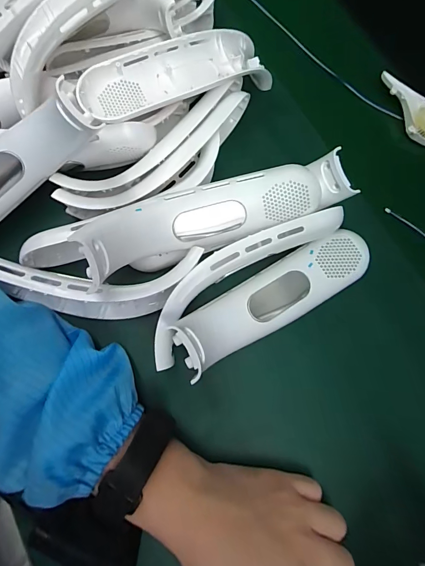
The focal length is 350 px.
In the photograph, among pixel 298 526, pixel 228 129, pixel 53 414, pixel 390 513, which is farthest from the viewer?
pixel 228 129

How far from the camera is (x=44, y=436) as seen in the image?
0.221 metres

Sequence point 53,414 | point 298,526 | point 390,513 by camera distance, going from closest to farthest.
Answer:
point 53,414 → point 298,526 → point 390,513

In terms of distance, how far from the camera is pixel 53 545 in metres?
0.238

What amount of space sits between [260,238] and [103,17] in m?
0.254

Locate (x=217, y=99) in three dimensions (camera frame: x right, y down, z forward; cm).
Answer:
(0.4, -16.7, 29.7)

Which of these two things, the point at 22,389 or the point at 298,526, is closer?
the point at 22,389

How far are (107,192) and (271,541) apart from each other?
0.891 ft

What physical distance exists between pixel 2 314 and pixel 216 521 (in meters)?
0.196

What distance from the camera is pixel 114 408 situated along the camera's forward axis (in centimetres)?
24.5

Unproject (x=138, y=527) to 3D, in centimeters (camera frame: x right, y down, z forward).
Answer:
(-4.7, 14.8, 24.3)

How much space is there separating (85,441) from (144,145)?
0.224 metres

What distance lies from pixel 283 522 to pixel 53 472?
0.152 metres

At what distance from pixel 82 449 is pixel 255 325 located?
150 millimetres

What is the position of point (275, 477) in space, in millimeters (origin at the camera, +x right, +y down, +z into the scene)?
(45, 139, 285)

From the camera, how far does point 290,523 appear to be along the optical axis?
0.858ft

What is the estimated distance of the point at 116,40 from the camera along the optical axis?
0.969 feet

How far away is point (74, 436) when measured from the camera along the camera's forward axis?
22.7 centimetres

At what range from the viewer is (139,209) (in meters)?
0.261

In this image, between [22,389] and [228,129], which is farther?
[228,129]

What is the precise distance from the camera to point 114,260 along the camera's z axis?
0.259 meters

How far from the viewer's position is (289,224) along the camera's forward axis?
11.18 inches

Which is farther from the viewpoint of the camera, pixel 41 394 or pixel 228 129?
pixel 228 129
